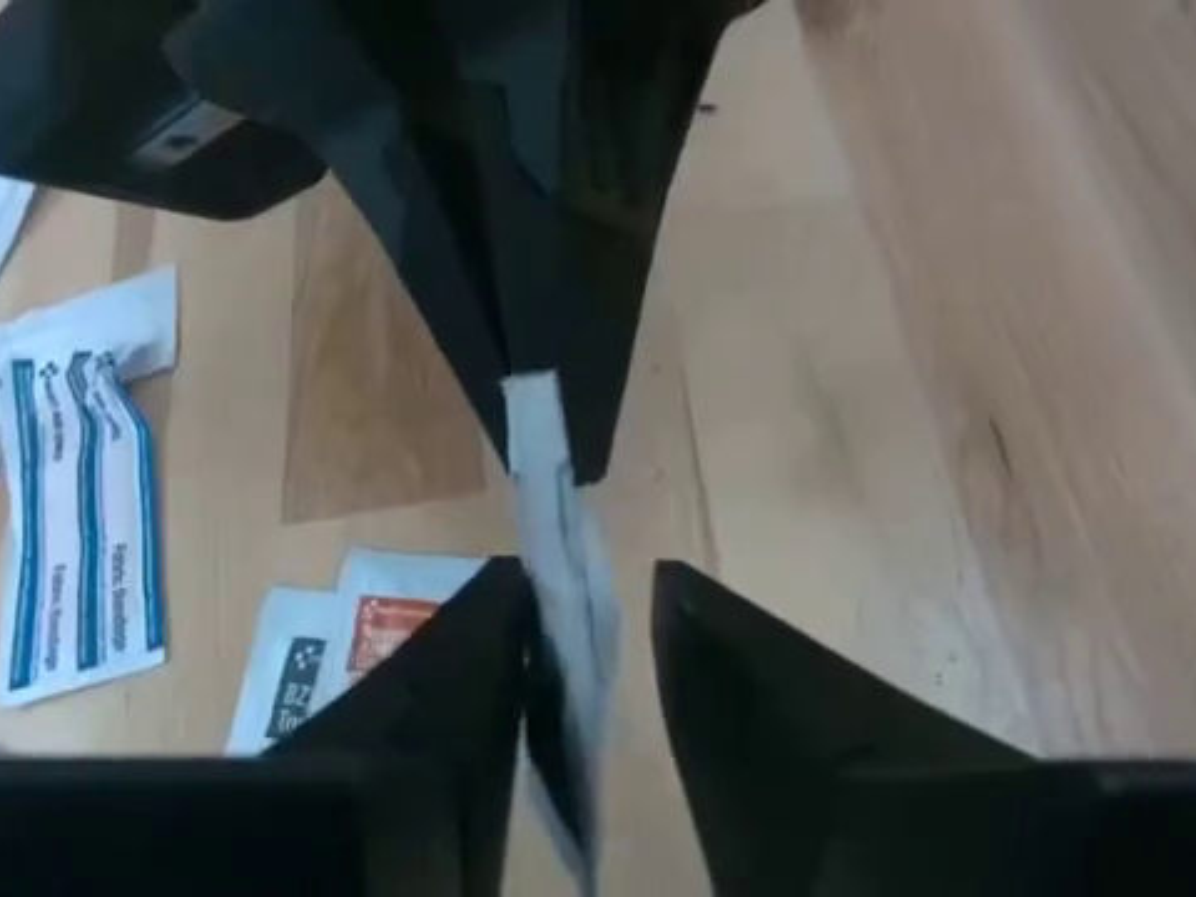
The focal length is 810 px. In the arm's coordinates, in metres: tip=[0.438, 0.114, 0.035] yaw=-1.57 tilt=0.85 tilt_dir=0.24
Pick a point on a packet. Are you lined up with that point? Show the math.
Packet: pixel (556, 539)
Where the gripper would land if it went straight down: (592, 588)
Gap right in the image ~ 0.000 m
Gap up in the image ~ 0.000 m
Image right, in the arm's axes = (cos(yaw), sin(yaw)) = (cos(-1.57), sin(-1.57)) = (0.001, -1.000)
Image up, in the arm's axes = (-sin(yaw), cos(yaw)) = (1.000, 0.001)
Move = gap right * image right + gap up * image up = 0.000 * (0.001, -1.000) + 0.000 * (1.000, 0.001) = (0.000, 0.000) m
Goal = tip + move = (0.438, 0.114) + (0.000, 0.000) = (0.438, 0.114) m
Distance to move = sqrt(0.000**2 + 0.000**2) = 0.000 m
Lined up (within 0.02 m)? 0.000 < 0.02, so yes
